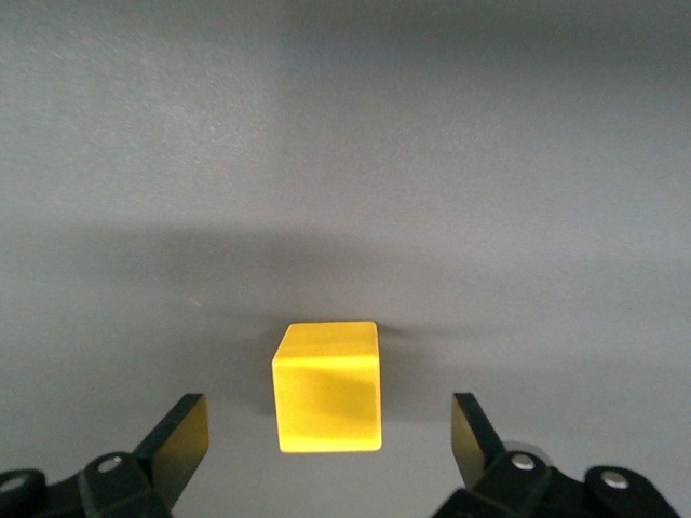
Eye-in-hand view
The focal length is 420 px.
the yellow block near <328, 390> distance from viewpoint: 195 millimetres
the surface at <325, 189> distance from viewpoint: 226 millimetres
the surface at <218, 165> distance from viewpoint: 224 millimetres
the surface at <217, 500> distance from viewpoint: 267 millimetres
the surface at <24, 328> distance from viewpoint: 244 millimetres
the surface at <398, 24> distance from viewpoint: 210 millimetres
